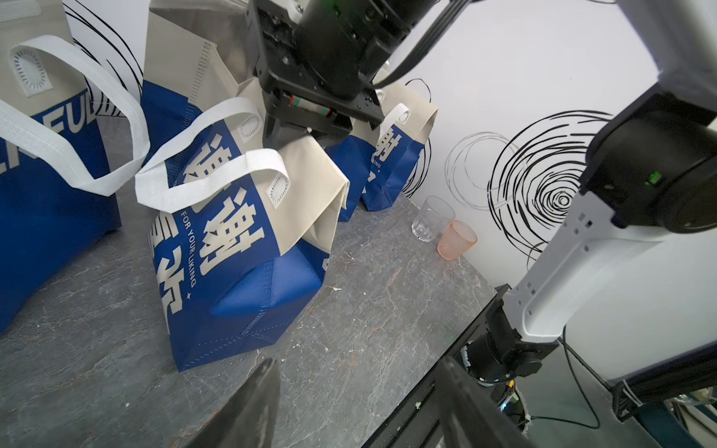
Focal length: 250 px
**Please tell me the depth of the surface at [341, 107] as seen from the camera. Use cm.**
18 centimetres

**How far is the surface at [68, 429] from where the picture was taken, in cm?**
23 centimetres

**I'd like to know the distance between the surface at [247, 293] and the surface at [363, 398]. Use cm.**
24 centimetres

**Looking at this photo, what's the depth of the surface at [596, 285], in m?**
0.29 metres

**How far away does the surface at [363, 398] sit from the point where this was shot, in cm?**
35 centimetres

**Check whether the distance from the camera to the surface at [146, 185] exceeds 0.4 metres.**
nope

